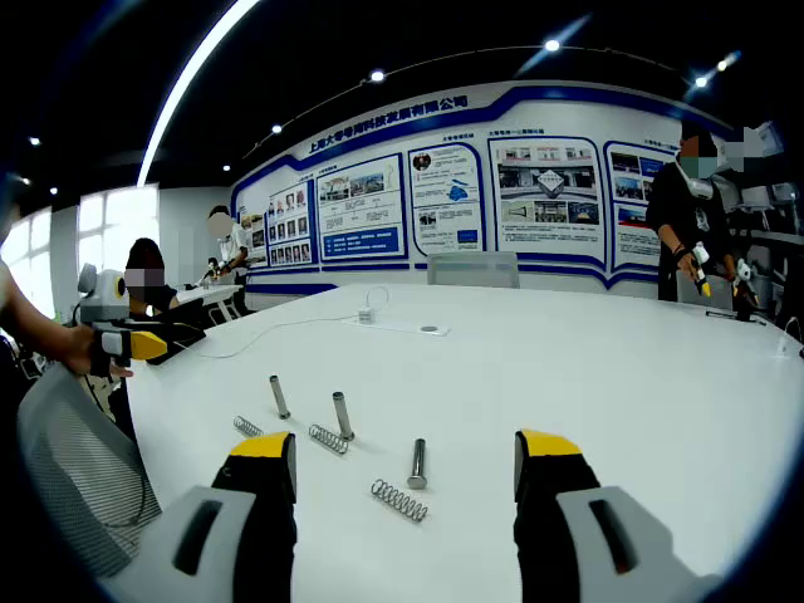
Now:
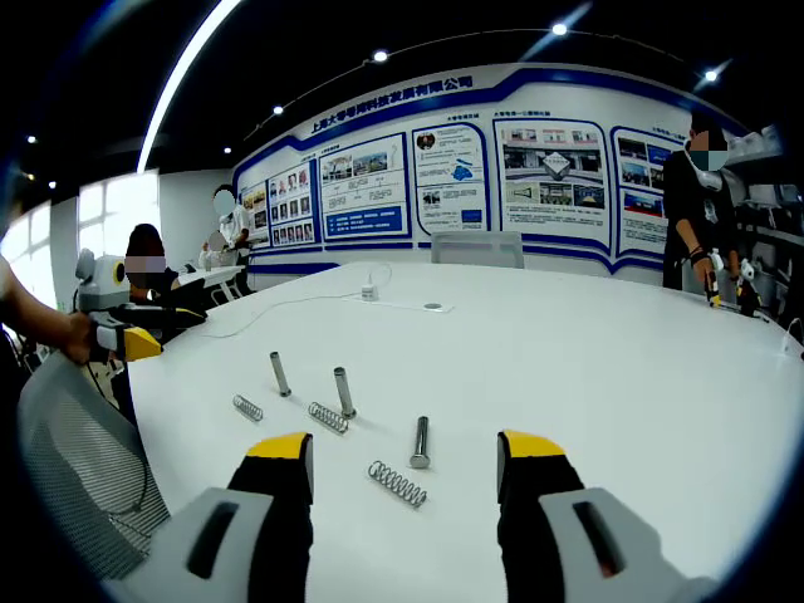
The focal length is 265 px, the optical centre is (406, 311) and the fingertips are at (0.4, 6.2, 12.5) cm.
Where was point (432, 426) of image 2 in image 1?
[429, 448]
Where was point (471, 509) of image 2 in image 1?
[471, 524]
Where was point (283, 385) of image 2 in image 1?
[282, 407]
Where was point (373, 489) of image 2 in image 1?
[375, 506]
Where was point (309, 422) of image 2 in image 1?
[309, 443]
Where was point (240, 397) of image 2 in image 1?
[241, 418]
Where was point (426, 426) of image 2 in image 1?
[423, 448]
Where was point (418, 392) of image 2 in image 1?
[416, 414]
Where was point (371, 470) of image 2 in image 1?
[373, 488]
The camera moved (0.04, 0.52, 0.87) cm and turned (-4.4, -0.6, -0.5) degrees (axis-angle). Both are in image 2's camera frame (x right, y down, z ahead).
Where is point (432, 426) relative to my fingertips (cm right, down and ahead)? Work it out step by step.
In image 1: (429, 448)
Lens distortion: small
With the camera's turn undone = (429, 448) rotated by (4.4, 0.6, 0.5) degrees = (430, 423)
Disparity in y = 423 - 426 = -3 px, too small to triangulate
Depth ≈ 24.6 cm
Right of the camera ≈ 2.6 cm
Down from the camera ≈ 11.5 cm
Offset = (right, down, depth) - fingertips = (2.6, 11.5, 24.6) - (0.4, 6.2, 12.5) = (2.2, 5.3, 12.1) cm
Between the fingers? no
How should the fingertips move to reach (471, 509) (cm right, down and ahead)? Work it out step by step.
In image 1: (471, 524)
Lens distortion: too large to triangulate
Depth ≈ 15.0 cm
Right of the camera ≈ 4.8 cm
Down from the camera ≈ 14.6 cm
Offset = (right, down, depth) - fingertips = (4.8, 14.6, 15.0) - (0.4, 6.2, 12.5) = (4.4, 8.4, 2.5) cm
Between the fingers? no
